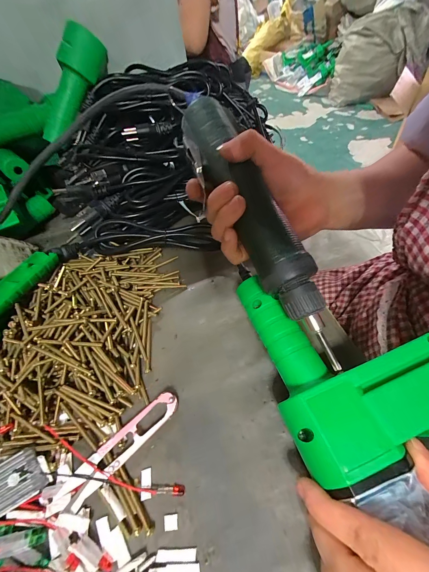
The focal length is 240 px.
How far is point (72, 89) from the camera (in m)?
0.317
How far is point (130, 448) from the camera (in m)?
0.183
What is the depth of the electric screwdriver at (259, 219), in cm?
19.3
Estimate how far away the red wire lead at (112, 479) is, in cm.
18.1
